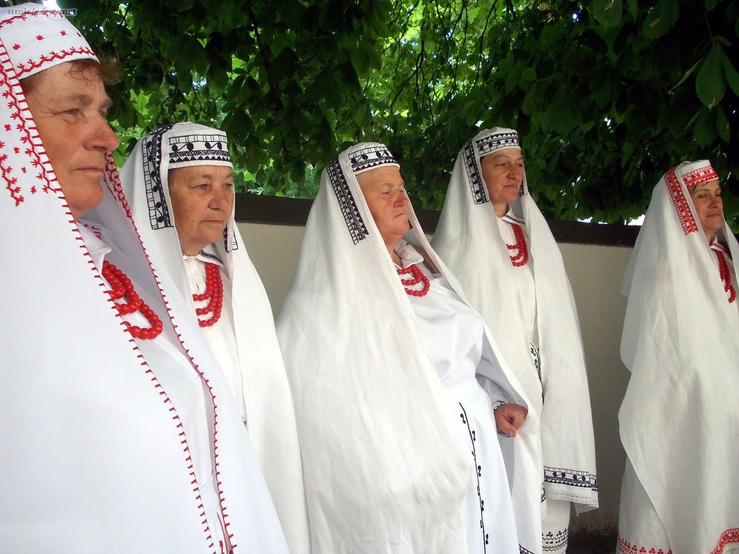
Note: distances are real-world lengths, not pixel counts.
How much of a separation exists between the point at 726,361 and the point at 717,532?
84 cm

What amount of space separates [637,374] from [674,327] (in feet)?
0.99

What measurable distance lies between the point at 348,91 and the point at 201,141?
2.08m

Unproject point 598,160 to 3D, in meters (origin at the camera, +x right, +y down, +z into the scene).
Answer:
(2.06, -1.04, 6.70)

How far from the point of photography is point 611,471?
517 cm

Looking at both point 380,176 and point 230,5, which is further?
point 230,5

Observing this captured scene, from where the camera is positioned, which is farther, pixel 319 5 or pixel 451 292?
pixel 319 5

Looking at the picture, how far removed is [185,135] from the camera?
2508 mm

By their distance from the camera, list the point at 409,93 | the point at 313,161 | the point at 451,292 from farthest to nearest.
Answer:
the point at 409,93 > the point at 313,161 > the point at 451,292

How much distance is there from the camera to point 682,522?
12.1 ft

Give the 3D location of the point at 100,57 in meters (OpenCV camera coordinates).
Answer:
(-0.64, -0.53, 1.78)

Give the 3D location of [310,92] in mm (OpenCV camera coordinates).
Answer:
(-332, -1040, 4195)

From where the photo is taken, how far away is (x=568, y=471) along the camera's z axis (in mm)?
3570

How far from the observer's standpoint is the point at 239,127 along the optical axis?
4523 millimetres

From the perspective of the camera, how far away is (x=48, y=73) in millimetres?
1604

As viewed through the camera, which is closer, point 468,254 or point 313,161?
point 468,254

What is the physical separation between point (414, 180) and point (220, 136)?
4.53 metres

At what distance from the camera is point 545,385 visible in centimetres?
357

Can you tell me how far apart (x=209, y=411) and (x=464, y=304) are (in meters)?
1.61

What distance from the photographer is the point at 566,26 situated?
17.0 feet

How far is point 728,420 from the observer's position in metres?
3.70

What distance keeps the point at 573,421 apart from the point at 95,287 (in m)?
2.69

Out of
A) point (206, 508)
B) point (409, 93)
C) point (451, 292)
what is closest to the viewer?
point (206, 508)
